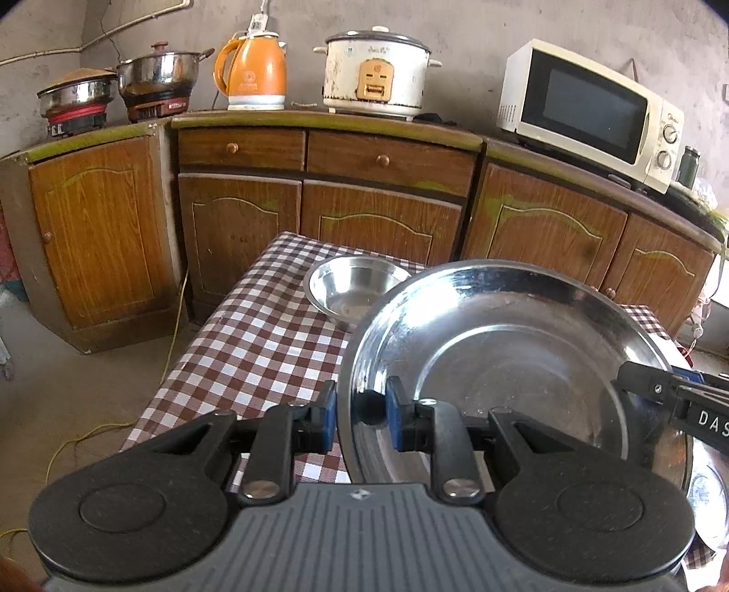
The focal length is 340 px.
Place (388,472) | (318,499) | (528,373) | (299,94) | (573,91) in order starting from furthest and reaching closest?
(299,94)
(573,91)
(528,373)
(388,472)
(318,499)

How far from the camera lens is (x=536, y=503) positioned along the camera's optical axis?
0.050m

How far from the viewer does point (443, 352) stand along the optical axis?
191 millimetres

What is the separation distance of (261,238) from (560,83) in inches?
32.34

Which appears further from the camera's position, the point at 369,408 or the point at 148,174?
the point at 148,174

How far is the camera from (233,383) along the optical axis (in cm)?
35.0

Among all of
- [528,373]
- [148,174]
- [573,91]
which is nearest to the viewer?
[528,373]

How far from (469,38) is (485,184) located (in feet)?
2.136

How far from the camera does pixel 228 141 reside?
0.696 metres

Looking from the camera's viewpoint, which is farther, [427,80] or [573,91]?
[427,80]

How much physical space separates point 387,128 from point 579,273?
55.0 cm

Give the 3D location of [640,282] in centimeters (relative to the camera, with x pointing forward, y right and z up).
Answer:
(65.0, 71.2, 7.1)

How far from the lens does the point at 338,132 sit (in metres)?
0.653

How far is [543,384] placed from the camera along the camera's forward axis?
7.13 inches

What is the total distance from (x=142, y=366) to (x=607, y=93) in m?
1.457

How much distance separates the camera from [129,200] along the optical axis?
0.713m

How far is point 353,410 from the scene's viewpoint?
13.7cm

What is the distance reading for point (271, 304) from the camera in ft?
1.543

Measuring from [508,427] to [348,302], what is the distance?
16.49 inches

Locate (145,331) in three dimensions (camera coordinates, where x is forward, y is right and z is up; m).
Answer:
(0.939, -0.706, -0.071)

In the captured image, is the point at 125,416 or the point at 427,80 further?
the point at 427,80

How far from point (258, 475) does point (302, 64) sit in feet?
4.204

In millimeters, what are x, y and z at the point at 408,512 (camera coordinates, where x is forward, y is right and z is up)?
(53, 8, -37)
